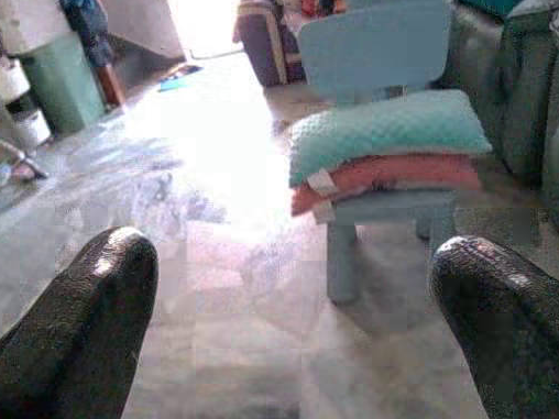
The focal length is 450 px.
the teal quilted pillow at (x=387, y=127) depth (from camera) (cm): 97.1
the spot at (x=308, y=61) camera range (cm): 115.9
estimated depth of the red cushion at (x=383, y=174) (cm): 100.1
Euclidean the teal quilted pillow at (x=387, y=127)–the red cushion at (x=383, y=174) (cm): 10.3
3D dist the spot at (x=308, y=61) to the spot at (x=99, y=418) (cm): 116.9
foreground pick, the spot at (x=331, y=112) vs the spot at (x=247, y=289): spot at (x=331, y=112)
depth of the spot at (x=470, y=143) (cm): 94.9
